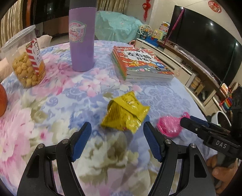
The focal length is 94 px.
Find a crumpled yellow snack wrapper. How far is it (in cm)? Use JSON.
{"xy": [125, 113], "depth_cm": 11.0}
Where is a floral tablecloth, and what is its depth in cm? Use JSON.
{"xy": [53, 120], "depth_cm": 12.8}
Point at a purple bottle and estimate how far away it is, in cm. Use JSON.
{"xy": [82, 41], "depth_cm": 16.3}
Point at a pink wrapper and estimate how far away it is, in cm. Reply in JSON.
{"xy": [169, 126], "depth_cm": 13.6}
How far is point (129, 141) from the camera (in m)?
0.12
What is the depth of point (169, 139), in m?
0.07
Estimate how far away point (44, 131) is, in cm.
11.1
